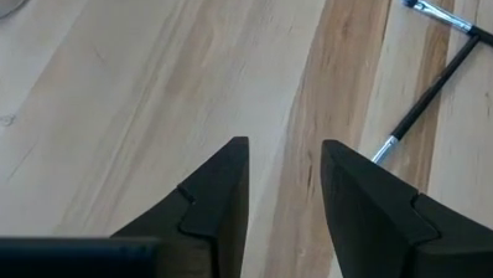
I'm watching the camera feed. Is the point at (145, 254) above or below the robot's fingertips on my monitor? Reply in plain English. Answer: In the image, the point at (145, 254) is below the robot's fingertips.
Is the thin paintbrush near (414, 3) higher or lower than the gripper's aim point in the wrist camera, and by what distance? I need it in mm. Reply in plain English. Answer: Roughly 20 mm up.
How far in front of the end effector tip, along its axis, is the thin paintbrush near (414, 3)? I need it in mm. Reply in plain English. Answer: Looks like 182 mm.
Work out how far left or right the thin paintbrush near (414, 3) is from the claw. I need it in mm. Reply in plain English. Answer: Just about 101 mm to the right.
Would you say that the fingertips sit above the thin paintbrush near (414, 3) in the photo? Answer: No.
